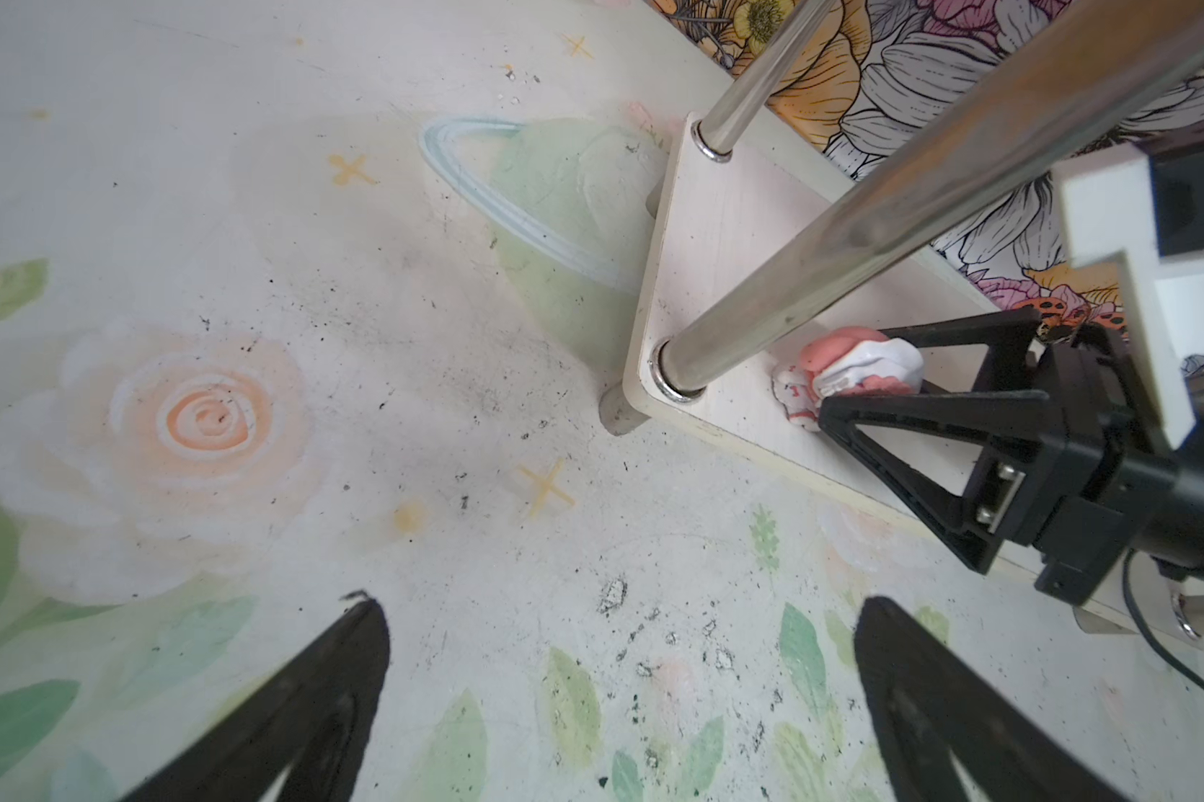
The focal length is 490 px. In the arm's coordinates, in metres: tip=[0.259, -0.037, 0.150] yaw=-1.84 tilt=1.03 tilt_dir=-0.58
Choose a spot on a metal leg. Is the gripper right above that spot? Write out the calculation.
Metal leg: at (1170, 11)
Where the gripper would land: (466, 633)
Offset right in the picture ≈ 0.058 m
Offset up in the picture ≈ 0.090 m
Picture right, in the arm's axes = (cos(yaw), sin(yaw)) = (cos(-1.84), sin(-1.84)) = (-0.266, -0.964)
Picture up, in the arm's axes = (-sin(yaw), cos(yaw)) = (0.964, -0.266)
Move = offset right × picture right + offset up × picture up = 0.058 × (-0.266, -0.964) + 0.090 × (0.964, -0.266) = (0.071, -0.080) m
New position = tip + move = (0.259, -0.037) + (0.071, -0.080) = (0.330, -0.117) m
Length of the move = √(0.071² + (-0.080)²) = 0.107 m
Lined up (within 0.02 m)? 0.107 ≥ 0.02, so no
